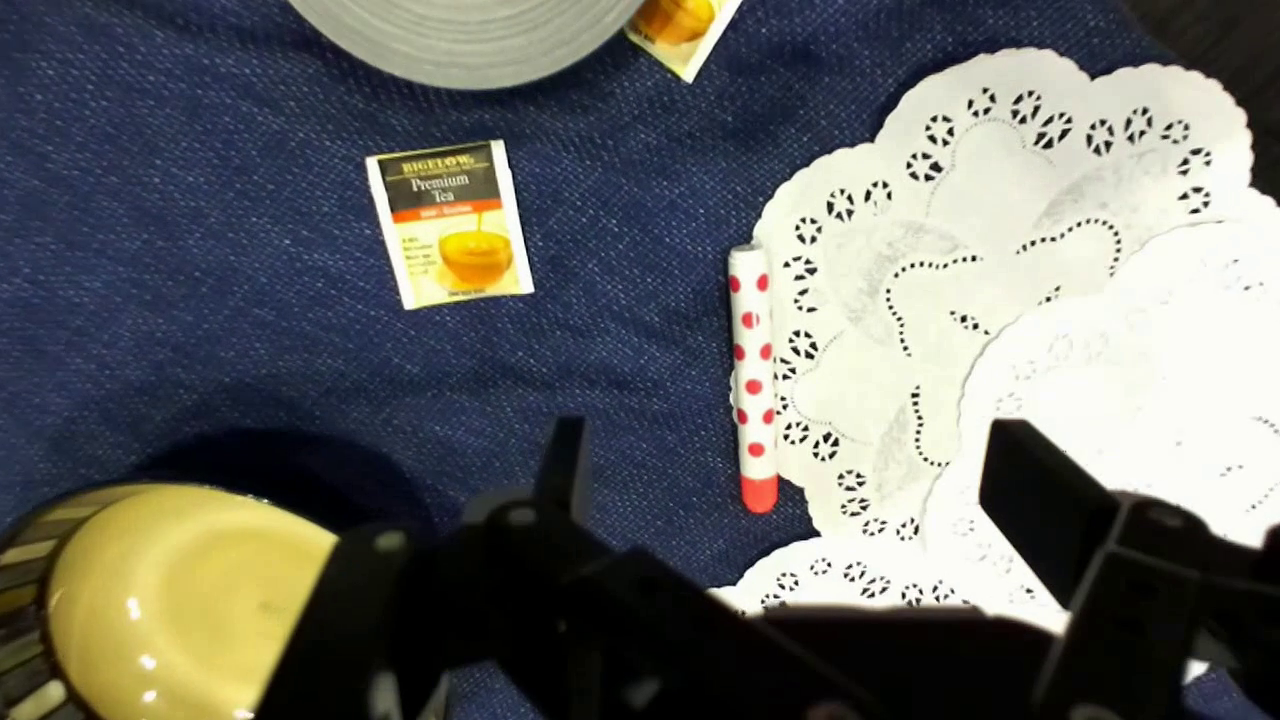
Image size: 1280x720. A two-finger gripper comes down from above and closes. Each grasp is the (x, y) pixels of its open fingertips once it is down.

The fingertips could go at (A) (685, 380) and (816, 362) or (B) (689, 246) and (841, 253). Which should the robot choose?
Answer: A

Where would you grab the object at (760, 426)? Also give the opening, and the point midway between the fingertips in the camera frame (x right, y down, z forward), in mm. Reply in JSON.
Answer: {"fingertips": [[709, 390], [792, 381]], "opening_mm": 37, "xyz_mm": [47, 10, 329]}

